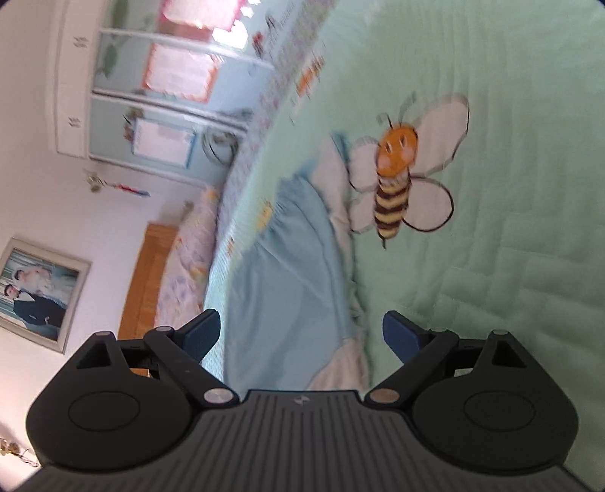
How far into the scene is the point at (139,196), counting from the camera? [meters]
About 2.292 m.
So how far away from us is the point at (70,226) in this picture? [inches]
About 69.7 in.
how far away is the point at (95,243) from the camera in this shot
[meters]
About 1.822 m.
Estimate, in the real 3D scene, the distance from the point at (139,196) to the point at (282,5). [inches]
About 80.9 in.
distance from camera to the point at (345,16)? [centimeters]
About 36.6 cm.
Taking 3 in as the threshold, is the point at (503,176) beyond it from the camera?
Yes.
